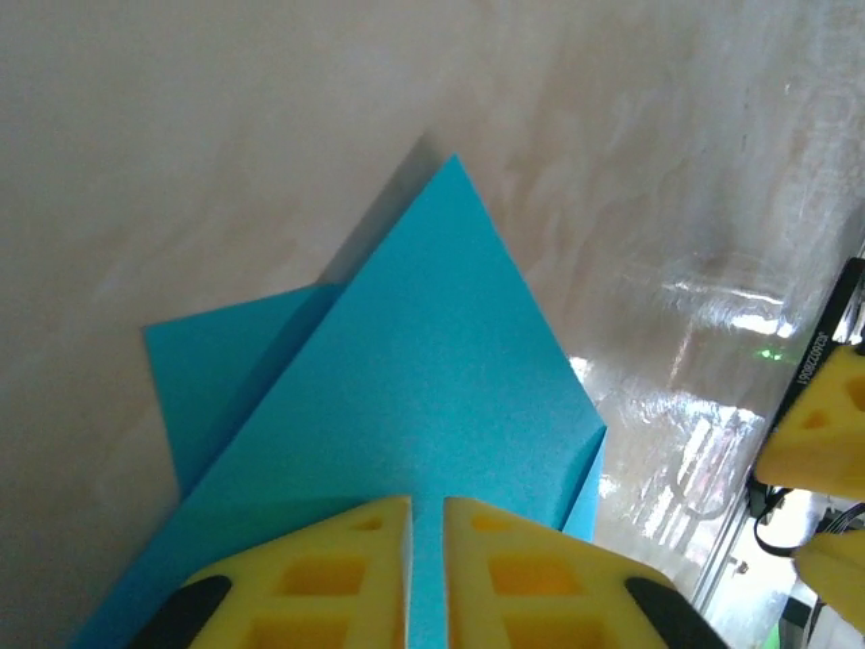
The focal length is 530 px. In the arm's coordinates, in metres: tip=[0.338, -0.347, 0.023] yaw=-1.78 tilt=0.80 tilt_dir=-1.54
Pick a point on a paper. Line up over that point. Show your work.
Paper: at (433, 365)
Going straight down, the gripper lands at: (414, 514)
Offset right in the image ≈ 0.003 m
Offset up in the image ≈ 0.028 m
Image right, in the arm's axes = (cos(yaw), sin(yaw)) = (cos(-1.78), sin(-1.78)) = (-0.208, -0.978)
Image up, in the arm's axes = (-sin(yaw), cos(yaw)) = (0.978, -0.208)
Move = offset right × image right + offset up × image up = 0.003 × (-0.208, -0.978) + 0.028 × (0.978, -0.208) = (0.027, -0.009) m
Target = tip + move = (0.338, -0.347) + (0.027, -0.009) = (0.365, -0.356) m
Distance to move = √(0.027² + (-0.009)²) = 0.028 m
Already lined up (within 0.02 m)? 0.028 ≥ 0.02, so no
